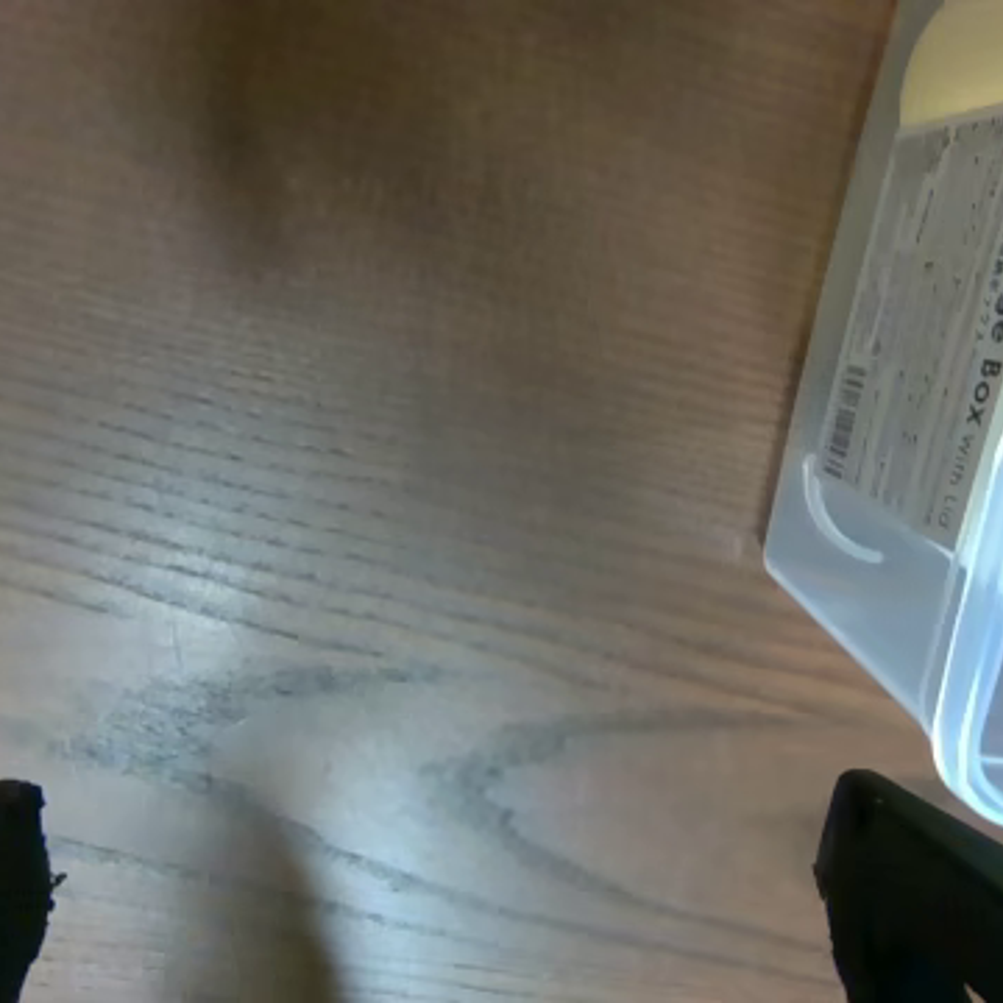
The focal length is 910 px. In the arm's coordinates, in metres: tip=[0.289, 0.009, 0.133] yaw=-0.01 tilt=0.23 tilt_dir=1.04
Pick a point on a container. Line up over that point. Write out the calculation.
Container: pixel (920, 433)
Going straight down, the gripper lands at: (347, 491)
Error right in the image ≈ 0.109 m
Error up in the image ≈ 0.027 m
Image right, in the arm's axes = (cos(yaw), sin(yaw)) = (cos(-0.01), sin(-0.01)) = (1.000, -0.010)
Image up, in the arm's axes = (-sin(yaw), cos(yaw)) = (0.010, 1.000)
Move = error right × image right + error up × image up = 0.109 × (1.000, -0.010) + 0.027 × (0.010, 1.000) = (0.109, 0.026) m
New position = tip + move = (0.289, 0.009) + (0.109, 0.026) = (0.398, 0.035) m
Distance to move = √(0.109² + 0.026²) = 0.112 m
Lined up already (within 0.02 m)? 0.112 ≥ 0.02, so no
